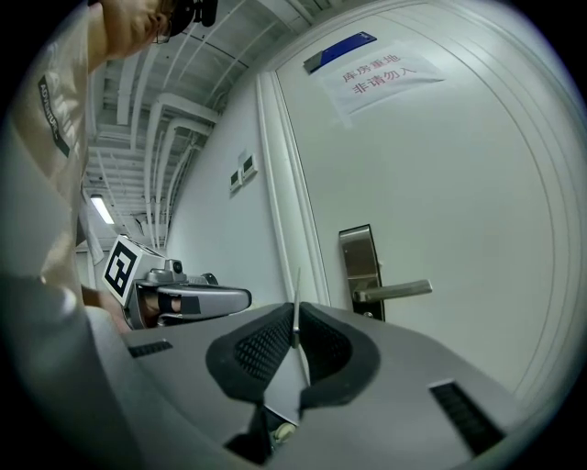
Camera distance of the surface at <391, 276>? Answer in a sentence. The distance from the camera to the surface at <391, 276> is 9.5 in.
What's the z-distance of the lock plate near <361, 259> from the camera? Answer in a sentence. From the lens, the lock plate near <361, 259> is about 10.6 in away.
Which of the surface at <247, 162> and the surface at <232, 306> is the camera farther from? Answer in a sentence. As for the surface at <247, 162> and the surface at <232, 306>, the farther away is the surface at <247, 162>.
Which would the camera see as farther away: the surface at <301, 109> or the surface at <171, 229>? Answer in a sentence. Out of the surface at <301, 109> and the surface at <171, 229>, the one further from the camera is the surface at <171, 229>.
